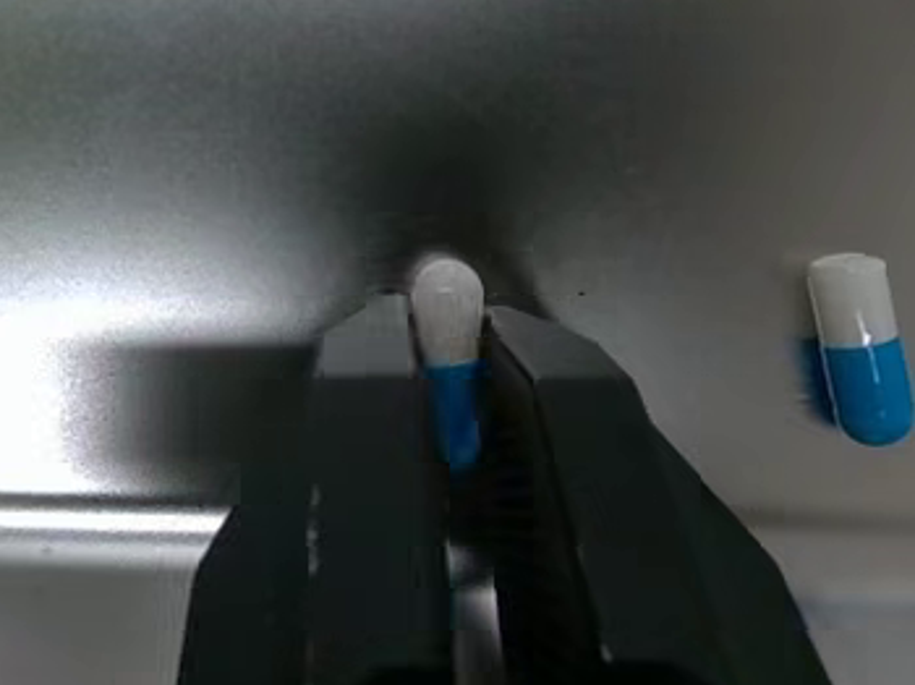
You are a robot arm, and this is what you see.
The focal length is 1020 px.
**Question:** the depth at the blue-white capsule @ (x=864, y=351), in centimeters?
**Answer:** 10 centimeters

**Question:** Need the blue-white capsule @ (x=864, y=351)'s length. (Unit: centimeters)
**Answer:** 2 centimeters

